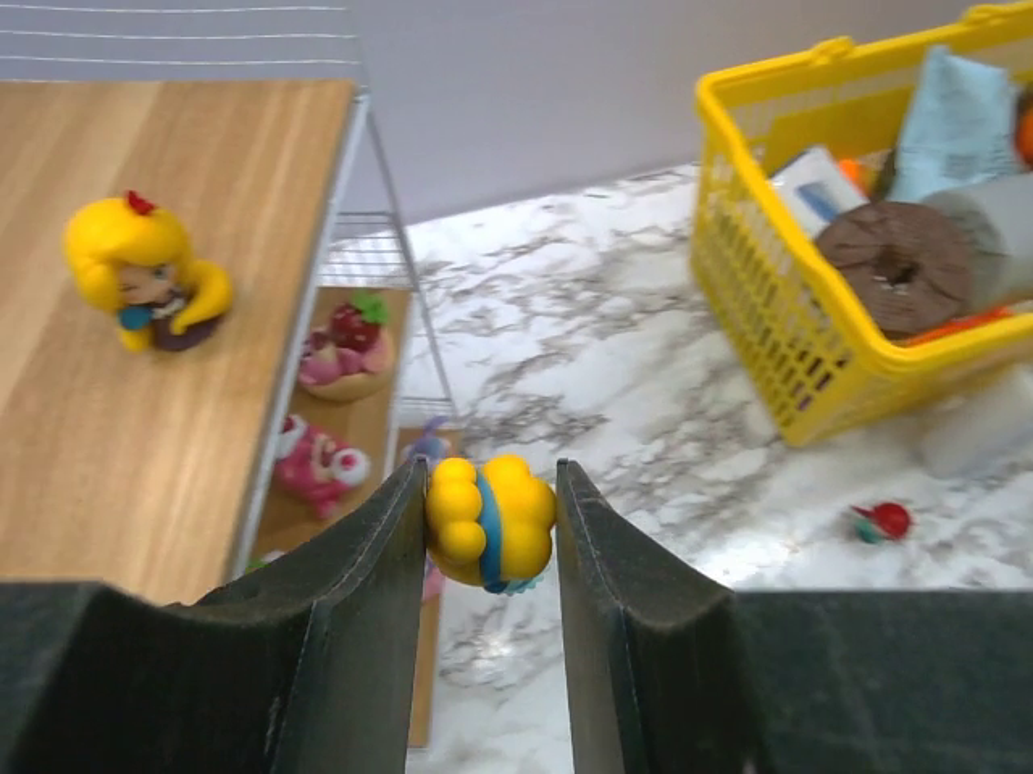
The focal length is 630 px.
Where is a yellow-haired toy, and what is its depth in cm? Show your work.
Location: (134, 265)
Endpoints: (84, 208), (203, 340)
Span in the image = √((203 − 84)² + (340 − 208)²) = 178 px
True span ≈ 5.6 cm
Depth = focal length × true span ÷ span in the image = 630 × 5.6 ÷ 178 = 19.8 cm
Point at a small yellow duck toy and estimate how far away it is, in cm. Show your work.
Location: (489, 515)
Endpoints: (491, 460), (491, 592)
Span in the image = 592 − 460 = 132 px
True span ≈ 3.0 cm
Depth = focal length × true span ÷ span in the image = 630 × 3.0 ÷ 132 = 14.3 cm
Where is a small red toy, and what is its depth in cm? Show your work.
Location: (883, 523)
Endpoints: (855, 526), (911, 518)
Span in the image = √((911 − 855)² + (526 − 518)²) = 57 px
True span ≈ 5.0 cm
Depth = focal length × true span ÷ span in the image = 630 × 5.0 ÷ 57 = 55.3 cm
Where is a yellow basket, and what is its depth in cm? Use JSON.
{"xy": [819, 362], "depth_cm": 53.8}
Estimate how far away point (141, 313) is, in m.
0.211
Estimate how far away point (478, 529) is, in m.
0.134
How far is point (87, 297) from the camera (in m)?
0.192
